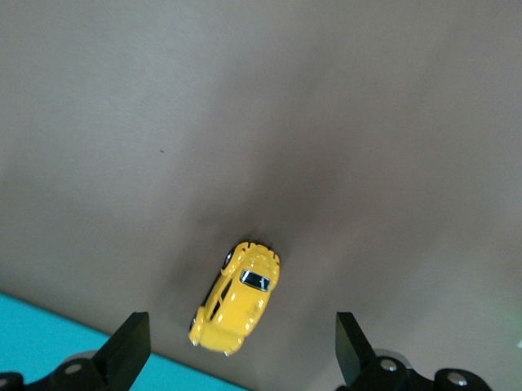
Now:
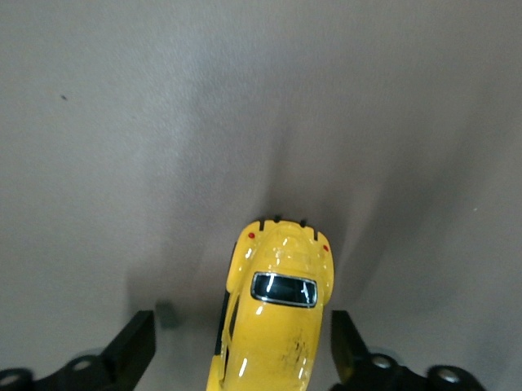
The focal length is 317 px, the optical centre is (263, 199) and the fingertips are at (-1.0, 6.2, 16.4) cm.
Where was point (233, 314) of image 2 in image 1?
[225, 287]
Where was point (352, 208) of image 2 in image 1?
[294, 245]
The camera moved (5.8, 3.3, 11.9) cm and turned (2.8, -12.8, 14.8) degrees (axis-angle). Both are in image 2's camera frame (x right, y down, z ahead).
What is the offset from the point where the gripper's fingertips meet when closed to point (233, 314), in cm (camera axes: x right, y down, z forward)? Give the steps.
In image 1: (225, 287)
Lens distortion: small
With the camera's turn undone = (225, 287) rotated by (-2.8, 12.8, -14.8) degrees = (322, 302)
Parallax in x = 322 - 233 = 89 px
Pixels from centre = 322 - 263 = 59 px
Depth = (focal length · move right - pixels from centre · move ahead) / parallax = (317 · 5.8 - 59 · 11.9) / 89 = (1838.6 - 702.1) / 89 = 1136.5 / 89 = 12.8 cm
Right of the camera = (x - centre x) · depth / focal length = (233 - 263) · 12.8 / 317 = -1.2 cm
Down from the camera = (y - centre y) · depth / focal length = (314 - 199) · 12.8 / 317 = 4.6 cm
Offset = (right, down, depth) - fingertips = (-1.2, 4.6, 12.8) - (-1.0, 6.2, 16.4) = (-0.2, -1.6, -3.6) cm
Would closing now pinch that exact spot? no
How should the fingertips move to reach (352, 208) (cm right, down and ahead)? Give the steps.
In image 1: (294, 245)
Lens distortion: small
With the camera's turn undone = (294, 245) rotated by (-2.8, 12.8, -14.8) degrees = (382, 244)
Parallax in y = 244 - 208 = 36 px
Pixels from centre = 244 - 199 = 45 px
Depth = (focal length · move down - pixels from centre · move ahead) / parallax = (317 · 3.3 - 45 · 11.9) / 36 = (1046.1 - 535.5) / 36 = 510.6 / 36 = 14.2 cm
Right of the camera = (x - centre x) · depth / focal length = (352 - 263) · 14.2 / 317 = 4.0 cm
Down from the camera = (y - centre y) · depth / focal length = (208 - 199) · 14.2 / 317 = 0.4 cm
Offset = (right, down, depth) - fingertips = (4.0, 0.4, 14.2) - (-1.0, 6.2, 16.4) = (5.0, -5.8, -2.2) cm
Would closing now pinch that exact spot? no
